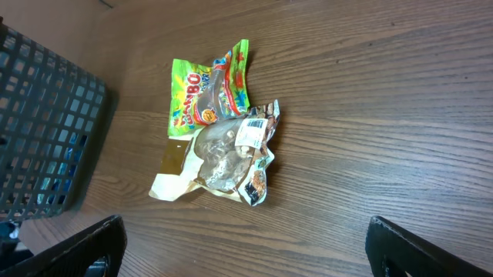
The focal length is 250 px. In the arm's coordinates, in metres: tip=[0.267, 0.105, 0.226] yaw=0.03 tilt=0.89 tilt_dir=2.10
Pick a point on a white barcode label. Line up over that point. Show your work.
White barcode label: pixel (250, 134)
Going straight down, the gripper lands at: (350, 222)
Offset right in the picture ~ -0.114 m
Offset up in the picture ~ 0.119 m
Picture right, in the arm's axes = (cos(yaw), sin(yaw)) = (cos(0.03), sin(0.03)) = (1.000, 0.030)
Picture up, in the arm's axes = (-sin(yaw), cos(yaw)) = (-0.030, 1.000)
Move = offset right * picture right + offset up * picture up = -0.114 * (1.000, 0.030) + 0.119 * (-0.030, 1.000) = (-0.118, 0.116) m
Goal = tip + move = (0.267, 0.105) + (-0.118, 0.116) = (0.149, 0.221) m
Distance to move = sqrt((-0.118)**2 + 0.116**2) = 0.165 m
Already lined up (within 0.02 m)? 0.165 >= 0.02, so no
